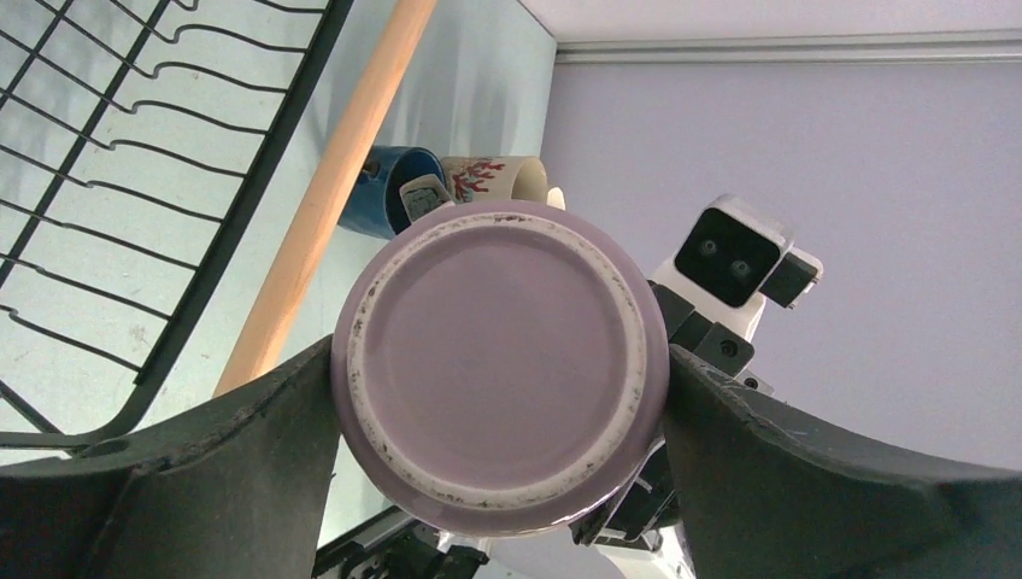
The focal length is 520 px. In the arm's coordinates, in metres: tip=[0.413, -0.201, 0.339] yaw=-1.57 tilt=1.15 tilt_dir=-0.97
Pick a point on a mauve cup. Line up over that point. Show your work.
Mauve cup: pixel (498, 368)
Going straight down, the gripper lands at: (8, 235)
Gap right in the picture ≈ -0.023 m (as if seen from straight overhead; perspective puts the point's pixel right of the landing spot)
Gap up in the picture ≈ 0.008 m (as if seen from straight overhead; perspective puts the point's pixel below the landing spot)
Picture right, in the arm's axes = (cos(yaw), sin(yaw)) = (cos(-1.57), sin(-1.57)) = (0.001, -1.000)
Picture up, in the arm's axes = (-sin(yaw), cos(yaw)) = (1.000, 0.001)
Move = gap right × picture right + gap up × picture up = -0.023 × (0.001, -1.000) + 0.008 × (1.000, 0.001) = (0.008, 0.023) m
Goal = tip + move = (0.413, -0.201) + (0.008, 0.023) = (0.421, -0.178) m
Distance to move = √(0.008² + 0.023²) = 0.024 m
Lined up before moving (within 0.02 m)? 0.024 ≥ 0.02, so no
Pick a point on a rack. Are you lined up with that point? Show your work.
Rack: pixel (129, 101)
Going straight down, the gripper lands at: (8, 235)
Gap right in the picture ≈ 0.079 m
Gap up in the picture ≈ 0.073 m
Picture right, in the arm's axes = (cos(yaw), sin(yaw)) = (cos(-1.57), sin(-1.57)) = (0.001, -1.000)
Picture up, in the arm's axes = (-sin(yaw), cos(yaw)) = (1.000, 0.001)
Move = gap right × picture right + gap up × picture up = 0.079 × (0.001, -1.000) + 0.073 × (1.000, 0.001) = (0.073, -0.079) m
Goal = tip + move = (0.413, -0.201) + (0.073, -0.079) = (0.486, -0.280) m
Distance to move = √(0.073² + (-0.079)²) = 0.108 m
Lined up (within 0.02 m)? 0.108 ≥ 0.02, so no
